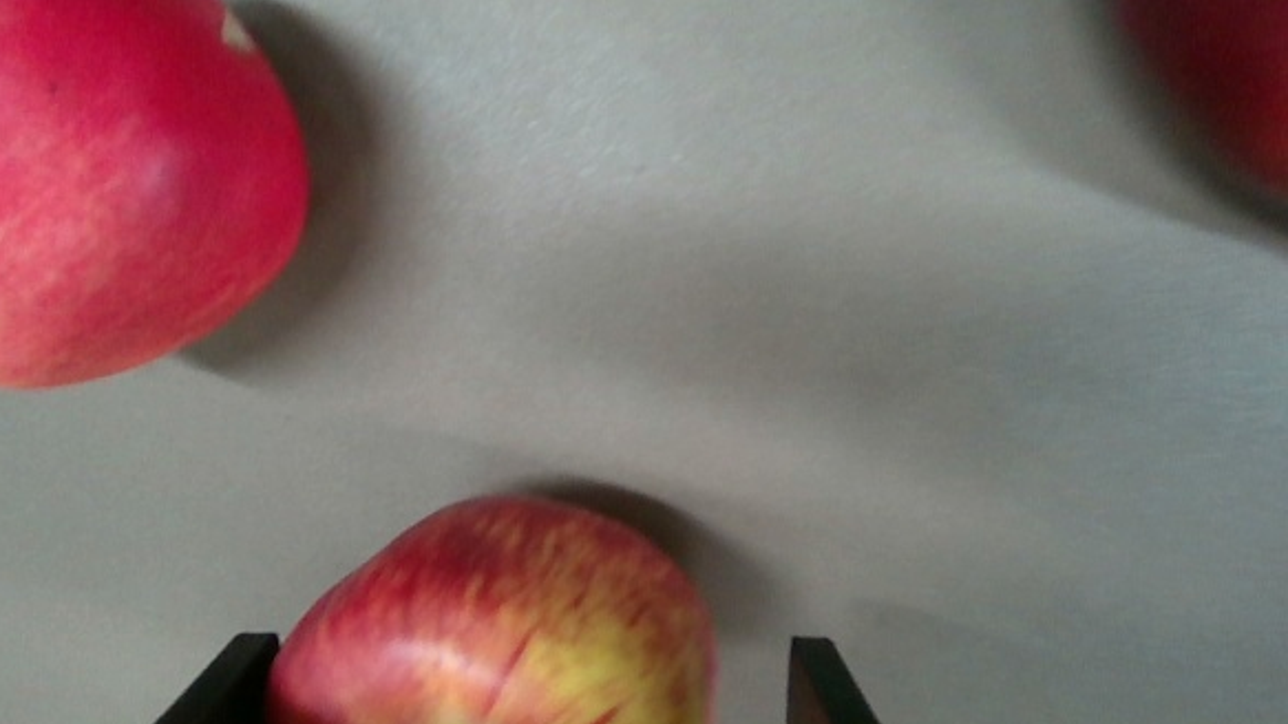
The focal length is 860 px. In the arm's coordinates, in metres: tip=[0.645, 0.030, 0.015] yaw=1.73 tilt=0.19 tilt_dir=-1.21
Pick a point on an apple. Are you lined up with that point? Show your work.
Apple: pixel (489, 698)
Where the gripper would land: (534, 683)
Error right in the picture ≈ 0.006 m (measured parallel to the ground, though from here the point appears left of the landing spot)
Error up in the picture ≈ 0.022 m
Picture right, in the arm's axes = (cos(yaw), sin(yaw)) = (cos(1.73), sin(1.73)) = (-0.159, 0.987)
Picture up, in the arm's axes = (-sin(yaw), cos(yaw)) = (-0.987, -0.159)
Move = error right * picture right + error up * picture up = 0.006 * (-0.159, 0.987) + 0.022 * (-0.987, -0.159) = (-0.023, 0.002) m
New position = tip + move = (0.645, 0.030) + (-0.023, 0.002) = (0.622, 0.032) m
Distance to move = sqrt((-0.023)^2 + 0.002^2) = 0.023 m
Lined up (within 0.02 m)? 0.023 >= 0.02, so no
